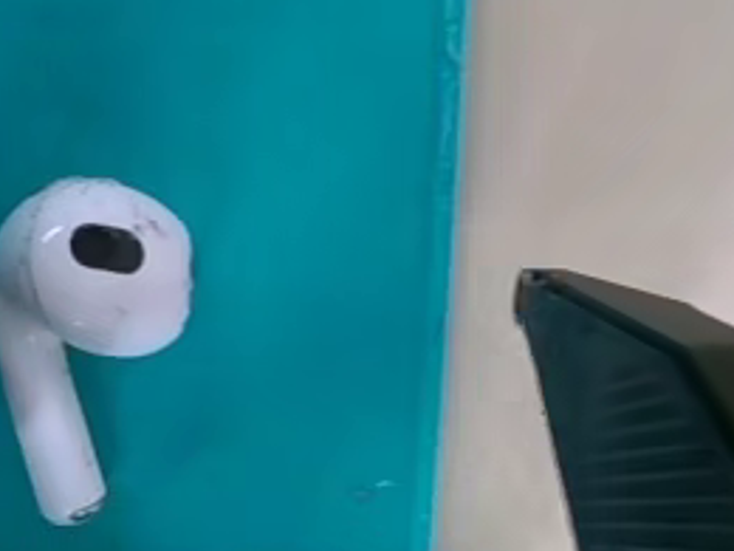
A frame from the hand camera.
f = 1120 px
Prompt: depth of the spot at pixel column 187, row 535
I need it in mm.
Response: About 124 mm from the camera.

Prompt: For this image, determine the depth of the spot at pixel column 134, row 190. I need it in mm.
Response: Roughly 113 mm from the viewpoint.

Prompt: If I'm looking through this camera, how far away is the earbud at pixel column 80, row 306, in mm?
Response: About 104 mm.

